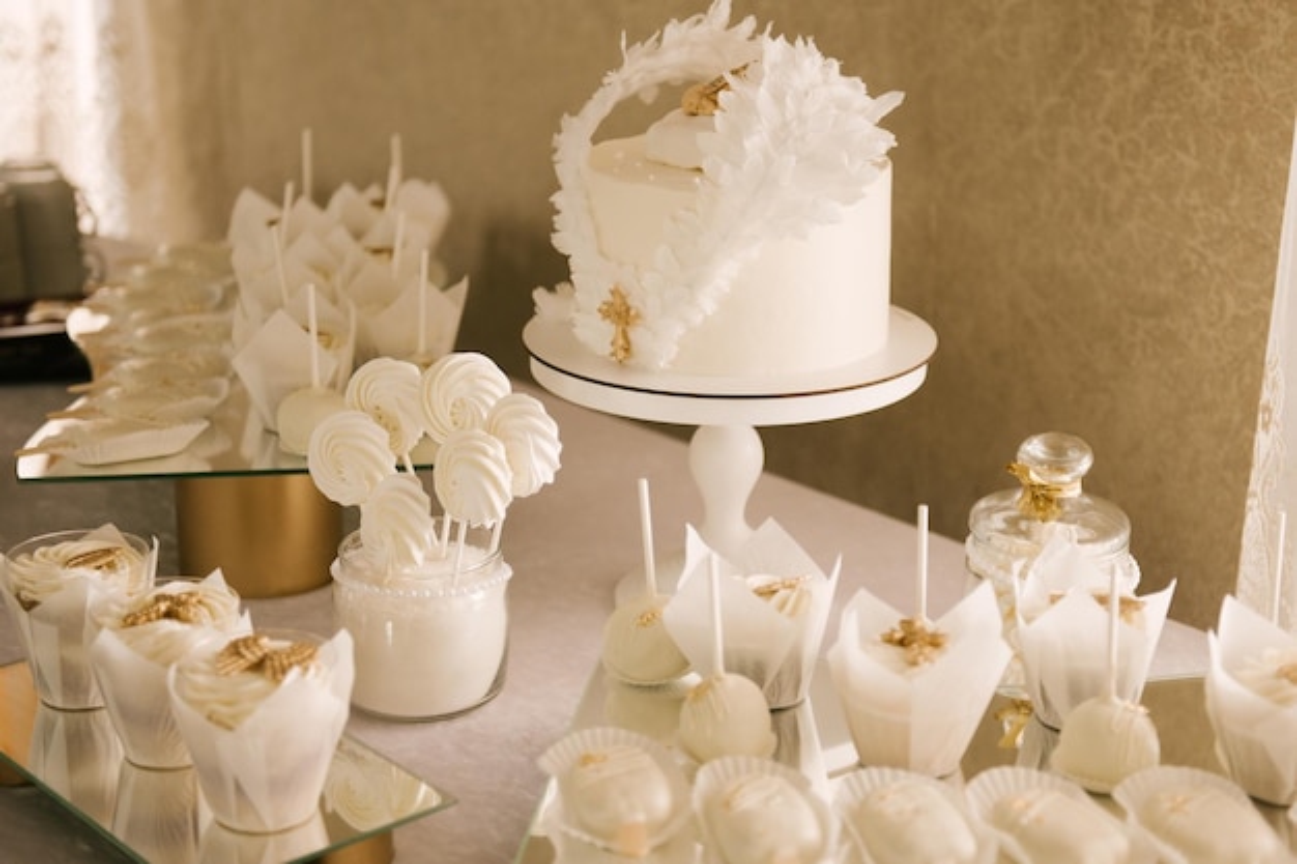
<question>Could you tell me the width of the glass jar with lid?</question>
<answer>About 0.10m</answer>
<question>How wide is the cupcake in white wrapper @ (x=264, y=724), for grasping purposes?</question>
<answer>About 0.08m</answer>
